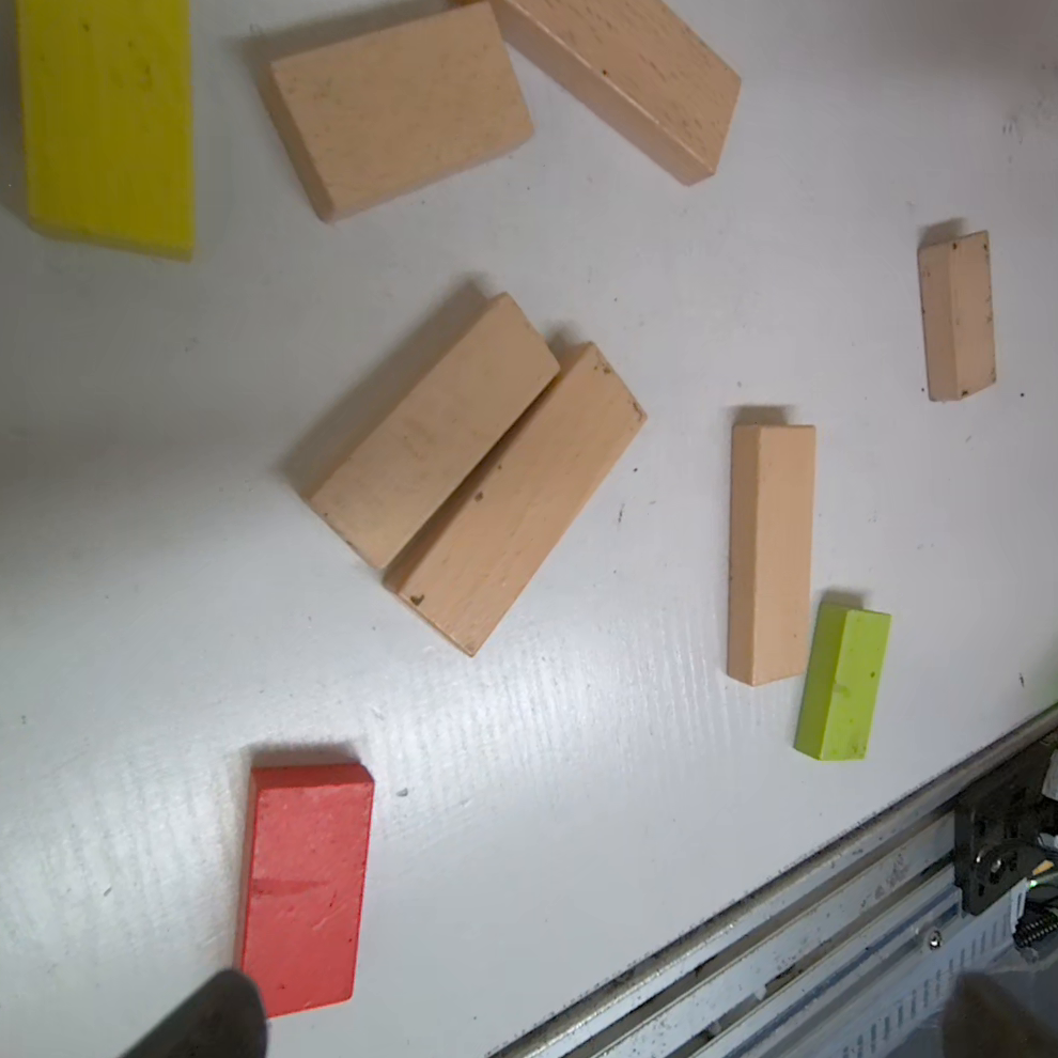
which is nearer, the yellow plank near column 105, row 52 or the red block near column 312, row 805 The yellow plank.
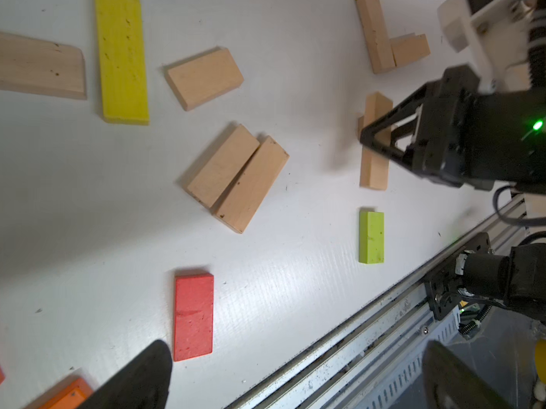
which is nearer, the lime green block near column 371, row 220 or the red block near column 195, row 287 The red block.
